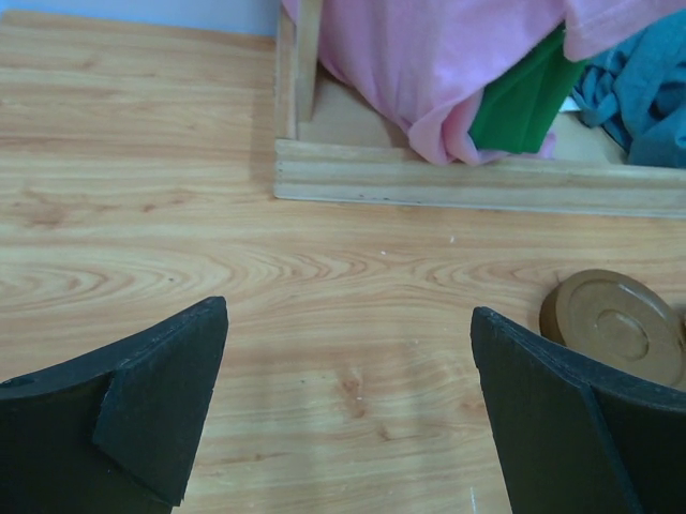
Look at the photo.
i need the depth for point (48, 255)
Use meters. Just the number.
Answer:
0.289
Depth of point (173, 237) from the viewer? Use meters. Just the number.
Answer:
0.314
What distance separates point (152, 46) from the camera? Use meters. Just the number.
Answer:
0.433
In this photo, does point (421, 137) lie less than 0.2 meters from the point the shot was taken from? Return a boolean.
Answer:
false
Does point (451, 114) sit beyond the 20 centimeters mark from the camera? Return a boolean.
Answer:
true
